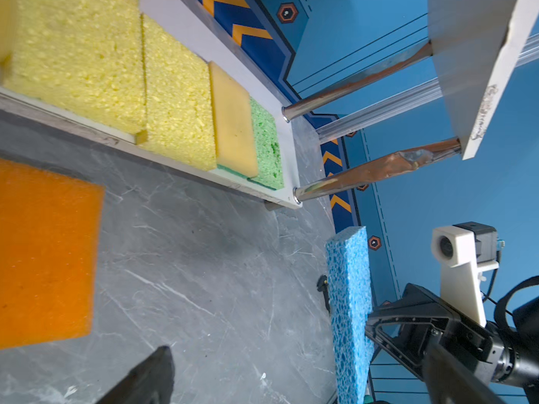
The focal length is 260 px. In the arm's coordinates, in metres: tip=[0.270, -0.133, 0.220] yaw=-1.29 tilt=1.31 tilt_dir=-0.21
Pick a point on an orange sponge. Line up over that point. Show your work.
Orange sponge: pixel (20, 290)
Going straight down, the gripper lands at: (33, 374)
Offset right in the image: about -0.033 m
Offset up in the image: about 0.043 m
Image right, in the arm's axes = (cos(yaw), sin(yaw)) = (cos(-1.29), sin(-1.29)) = (0.277, -0.961)
Image up, in the arm's axes = (-sin(yaw), cos(yaw)) = (0.961, 0.277)
Move = offset right * image right + offset up * image up = -0.033 * (0.277, -0.961) + 0.043 * (0.961, 0.277) = (0.032, 0.044) m
Target = tip + move = (0.270, -0.133) + (0.032, 0.044) = (0.302, -0.089) m
Length of the move = sqrt(0.032^2 + 0.044^2) = 0.054 m
Lined up before the move (within 0.02 m)? 0.054 >= 0.02, so no
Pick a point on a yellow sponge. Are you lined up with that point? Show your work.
Yellow sponge: pixel (74, 64)
Going straight down, the gripper lands at: (33, 374)
Offset right in the image: about -0.080 m (measured parallel to the ground, though from here the point appears right of the landing spot)
Offset up in the image: about 0.163 m
Image right, in the arm's axes = (cos(yaw), sin(yaw)) = (cos(-1.29), sin(-1.29)) = (0.277, -0.961)
Image up, in the arm's axes = (-sin(yaw), cos(yaw)) = (0.961, 0.277)
Move = offset right * image right + offset up * image up = -0.080 * (0.277, -0.961) + 0.163 * (0.961, 0.277) = (0.134, 0.122) m
Target = tip + move = (0.270, -0.133) + (0.134, 0.122) = (0.404, -0.011) m
Length of the move = sqrt(0.134^2 + 0.122^2) = 0.181 m
Lined up (within 0.02 m)? 0.181 >= 0.02, so no
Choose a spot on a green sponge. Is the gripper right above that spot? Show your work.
Green sponge: pixel (270, 177)
Going straight down, the gripper lands at: (33, 374)
Offset right in the image: about 0.135 m
Offset up in the image: about 0.225 m
Image right, in the arm's axes = (cos(yaw), sin(yaw)) = (cos(-1.29), sin(-1.29)) = (0.277, -0.961)
Image up, in the arm's axes = (-sin(yaw), cos(yaw)) = (0.961, 0.277)
Move = offset right * image right + offset up * image up = 0.135 * (0.277, -0.961) + 0.225 * (0.961, 0.277) = (0.254, -0.067) m
Target = tip + move = (0.270, -0.133) + (0.254, -0.067) = (0.524, -0.200) m
Length of the move = sqrt(0.254^2 + (-0.067)^2) = 0.263 m
Lined up (within 0.02 m)? 0.263 >= 0.02, so no
